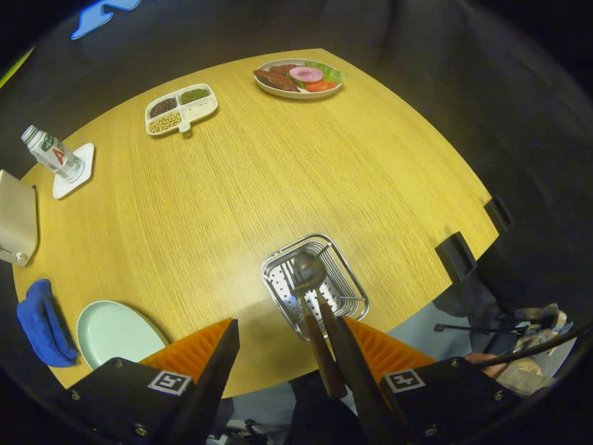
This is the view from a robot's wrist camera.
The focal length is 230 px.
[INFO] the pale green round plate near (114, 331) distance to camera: 22.9 centimetres
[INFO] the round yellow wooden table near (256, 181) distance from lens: 35.0 centimetres
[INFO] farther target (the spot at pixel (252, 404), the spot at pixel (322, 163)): The spot at pixel (252, 404)
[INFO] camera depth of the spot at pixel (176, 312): 26.4 centimetres
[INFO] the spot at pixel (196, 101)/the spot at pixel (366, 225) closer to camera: The spot at pixel (366, 225)
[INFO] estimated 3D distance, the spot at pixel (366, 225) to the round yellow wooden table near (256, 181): 18.1 centimetres
